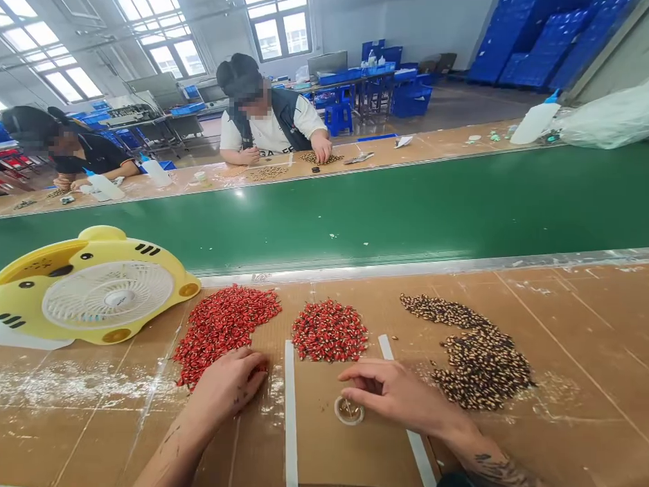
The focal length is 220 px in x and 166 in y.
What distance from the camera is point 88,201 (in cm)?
100.2

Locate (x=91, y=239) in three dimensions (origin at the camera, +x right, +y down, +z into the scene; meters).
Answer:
(-0.364, -0.008, 0.283)

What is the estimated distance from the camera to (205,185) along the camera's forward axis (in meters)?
0.953

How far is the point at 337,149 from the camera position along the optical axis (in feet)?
3.711

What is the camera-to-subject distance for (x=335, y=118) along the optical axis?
298.6 cm

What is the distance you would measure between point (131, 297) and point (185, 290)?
0.351ft

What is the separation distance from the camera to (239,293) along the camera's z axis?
0.472 metres

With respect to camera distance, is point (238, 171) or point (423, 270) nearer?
point (423, 270)

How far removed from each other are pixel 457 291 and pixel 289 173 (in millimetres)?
825

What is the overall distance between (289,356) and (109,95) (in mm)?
6331

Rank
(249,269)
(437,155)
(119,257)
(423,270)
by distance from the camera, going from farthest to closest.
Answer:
(437,155) > (249,269) > (423,270) > (119,257)

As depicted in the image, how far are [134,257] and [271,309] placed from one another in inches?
11.50

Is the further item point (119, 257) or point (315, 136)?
point (315, 136)

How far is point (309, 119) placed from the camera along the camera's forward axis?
3.514 feet

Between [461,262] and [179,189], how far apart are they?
1.182 meters

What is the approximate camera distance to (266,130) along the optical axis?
112.1 centimetres

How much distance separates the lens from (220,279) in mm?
523

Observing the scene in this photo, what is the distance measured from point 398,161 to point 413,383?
0.965m

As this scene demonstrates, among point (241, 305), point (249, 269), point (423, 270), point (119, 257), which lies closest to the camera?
point (119, 257)

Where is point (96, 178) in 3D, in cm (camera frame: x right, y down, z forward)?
(-104.4, -39.6, 83.4)

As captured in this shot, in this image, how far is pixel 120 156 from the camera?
123.4 centimetres

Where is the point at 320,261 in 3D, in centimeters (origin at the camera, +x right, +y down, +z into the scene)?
(-1.5, 6.3, 59.3)
